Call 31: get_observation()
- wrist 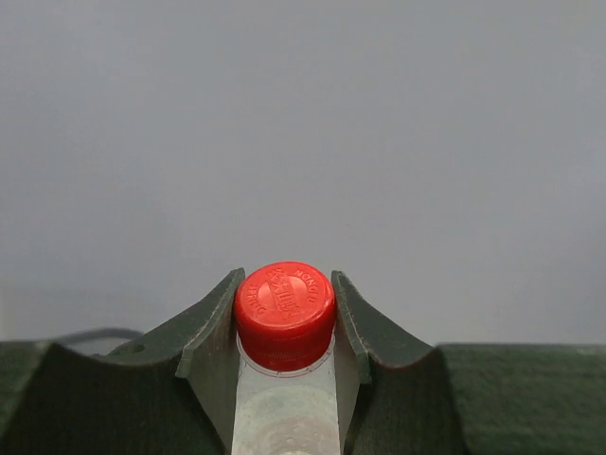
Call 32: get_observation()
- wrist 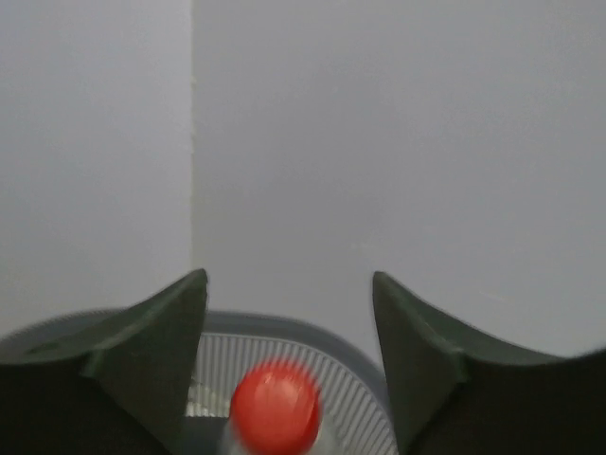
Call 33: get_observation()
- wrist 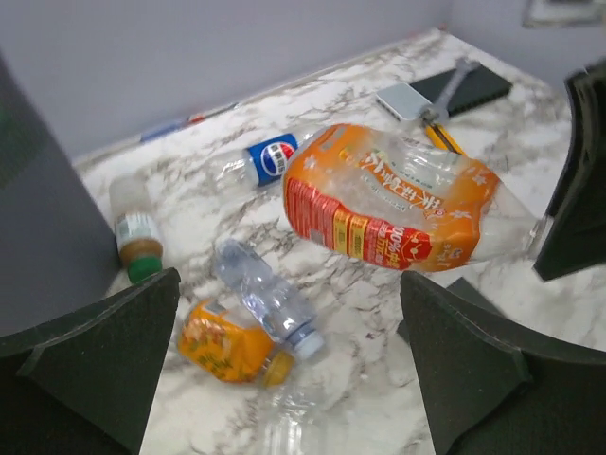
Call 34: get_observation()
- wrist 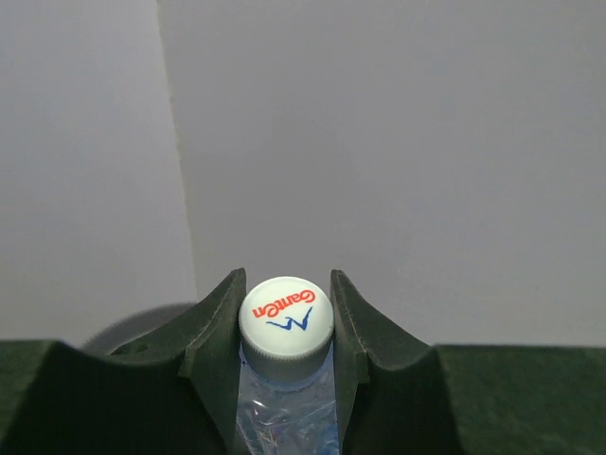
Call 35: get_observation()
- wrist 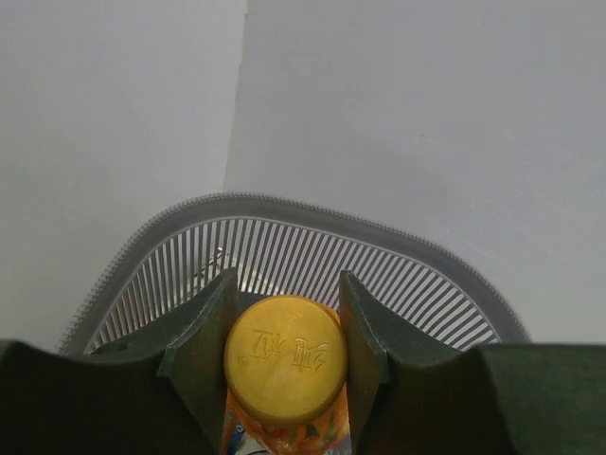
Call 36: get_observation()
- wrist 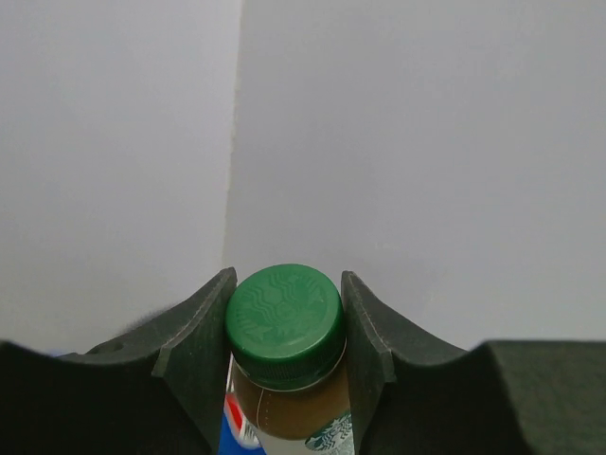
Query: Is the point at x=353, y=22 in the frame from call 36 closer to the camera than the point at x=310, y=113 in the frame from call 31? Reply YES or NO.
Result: YES
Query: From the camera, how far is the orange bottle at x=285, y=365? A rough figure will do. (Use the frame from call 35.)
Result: 11 centimeters
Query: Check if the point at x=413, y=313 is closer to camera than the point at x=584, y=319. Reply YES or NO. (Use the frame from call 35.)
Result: YES
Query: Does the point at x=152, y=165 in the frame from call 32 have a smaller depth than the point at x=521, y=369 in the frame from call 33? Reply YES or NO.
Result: NO
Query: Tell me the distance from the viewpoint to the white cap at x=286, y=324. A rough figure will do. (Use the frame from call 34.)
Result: 11 centimeters
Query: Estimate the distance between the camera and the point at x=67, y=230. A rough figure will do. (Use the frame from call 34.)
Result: 34 centimeters
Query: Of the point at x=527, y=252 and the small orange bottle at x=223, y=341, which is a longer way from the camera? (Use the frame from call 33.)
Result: the small orange bottle at x=223, y=341
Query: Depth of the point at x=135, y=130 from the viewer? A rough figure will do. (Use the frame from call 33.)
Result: 67 centimeters
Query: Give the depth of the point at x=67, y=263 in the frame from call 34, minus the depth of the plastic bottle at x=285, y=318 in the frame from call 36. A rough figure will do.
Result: 23 centimeters
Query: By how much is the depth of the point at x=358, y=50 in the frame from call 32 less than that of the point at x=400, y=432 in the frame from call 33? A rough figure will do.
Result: 7 centimeters
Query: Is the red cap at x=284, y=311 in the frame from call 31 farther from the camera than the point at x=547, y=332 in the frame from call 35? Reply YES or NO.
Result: NO
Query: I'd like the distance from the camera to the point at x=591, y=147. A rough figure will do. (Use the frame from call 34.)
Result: 26 centimeters
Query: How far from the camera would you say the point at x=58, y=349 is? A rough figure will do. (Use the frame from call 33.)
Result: 8 centimeters
